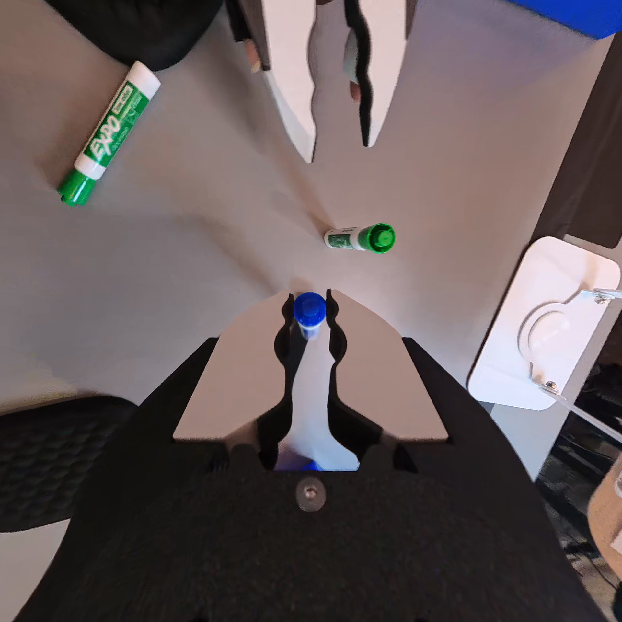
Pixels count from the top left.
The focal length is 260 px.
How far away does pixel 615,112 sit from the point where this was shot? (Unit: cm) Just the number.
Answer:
29.3
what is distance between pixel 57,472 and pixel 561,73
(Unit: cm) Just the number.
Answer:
65.5
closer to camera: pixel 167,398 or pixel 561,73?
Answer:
pixel 167,398
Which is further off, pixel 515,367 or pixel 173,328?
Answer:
pixel 515,367
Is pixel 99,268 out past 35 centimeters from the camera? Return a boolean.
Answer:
False
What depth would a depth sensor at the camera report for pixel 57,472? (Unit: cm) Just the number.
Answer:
26.1
